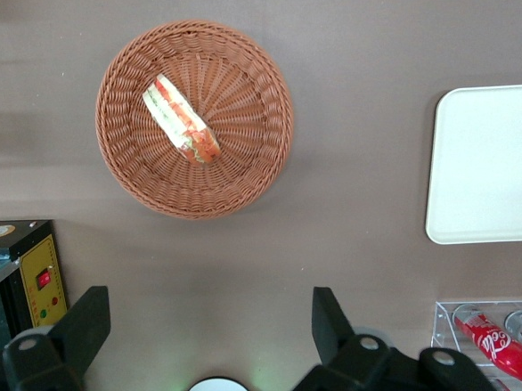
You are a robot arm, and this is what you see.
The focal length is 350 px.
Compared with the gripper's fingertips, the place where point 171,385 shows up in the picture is lower.
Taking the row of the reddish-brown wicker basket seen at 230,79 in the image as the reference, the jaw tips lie below it.
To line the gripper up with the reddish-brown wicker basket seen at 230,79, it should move 0.0 centimeters right and 14.7 centimeters up.
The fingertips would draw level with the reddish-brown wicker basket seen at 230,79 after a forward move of 40.3 centimeters.
